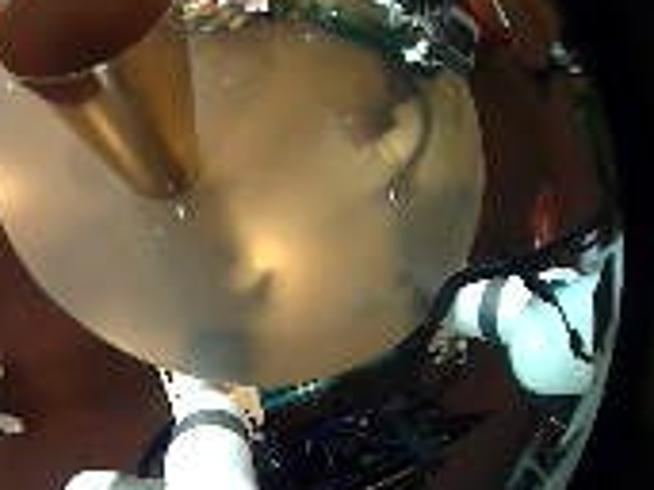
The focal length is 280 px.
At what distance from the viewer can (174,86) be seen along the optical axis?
0.138m

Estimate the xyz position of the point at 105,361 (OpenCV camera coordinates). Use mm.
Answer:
(-807, 506, 868)

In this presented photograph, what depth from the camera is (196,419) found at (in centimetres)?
27.5

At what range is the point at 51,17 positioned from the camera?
0.091m

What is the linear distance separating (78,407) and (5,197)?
1.120m

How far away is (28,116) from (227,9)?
381mm

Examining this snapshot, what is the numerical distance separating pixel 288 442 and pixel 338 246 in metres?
0.346

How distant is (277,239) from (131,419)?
44.14 inches

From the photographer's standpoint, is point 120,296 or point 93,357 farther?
point 93,357

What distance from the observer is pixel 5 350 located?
0.651 metres

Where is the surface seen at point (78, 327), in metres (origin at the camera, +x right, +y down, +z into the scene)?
(-0.927, 0.364, 0.825)

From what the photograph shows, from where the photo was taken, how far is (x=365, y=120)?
0.456m

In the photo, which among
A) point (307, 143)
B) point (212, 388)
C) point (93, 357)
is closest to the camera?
point (212, 388)

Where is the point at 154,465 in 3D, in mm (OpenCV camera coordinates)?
(-197, 341, 322)

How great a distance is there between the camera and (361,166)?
44.5 centimetres

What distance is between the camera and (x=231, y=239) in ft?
1.201

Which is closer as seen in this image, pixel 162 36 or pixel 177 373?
pixel 162 36

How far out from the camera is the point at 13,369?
0.664m

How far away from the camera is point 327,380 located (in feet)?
1.622

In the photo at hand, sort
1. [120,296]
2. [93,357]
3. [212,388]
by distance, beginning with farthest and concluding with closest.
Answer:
[93,357] → [212,388] → [120,296]

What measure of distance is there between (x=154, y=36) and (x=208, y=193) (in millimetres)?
279

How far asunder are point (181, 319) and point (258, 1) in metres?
0.459

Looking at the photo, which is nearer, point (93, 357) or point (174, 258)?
point (174, 258)
